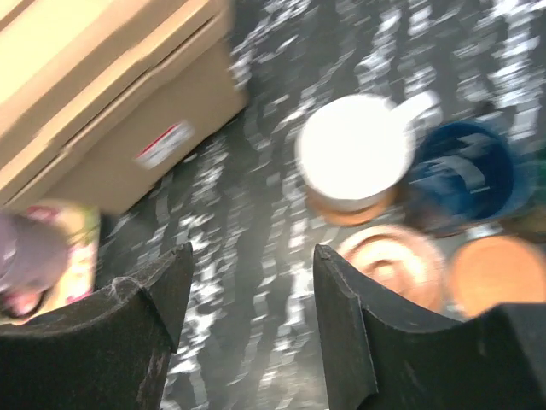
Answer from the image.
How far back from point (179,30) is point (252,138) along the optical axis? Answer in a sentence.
The front-to-back separation from point (179,30) back to point (252,138) is 0.18 meters.

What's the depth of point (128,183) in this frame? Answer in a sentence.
In camera coordinates, point (128,183) has a depth of 0.38 meters.

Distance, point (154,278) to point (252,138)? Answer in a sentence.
The segment joining point (154,278) and point (252,138) has a length of 0.34 meters.

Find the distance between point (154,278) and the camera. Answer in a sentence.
Point (154,278) appears at a camera distance of 0.10 meters.

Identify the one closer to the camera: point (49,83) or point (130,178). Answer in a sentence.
Measured from the camera, the closer of point (49,83) and point (130,178) is point (49,83).

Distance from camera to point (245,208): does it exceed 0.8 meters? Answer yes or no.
no

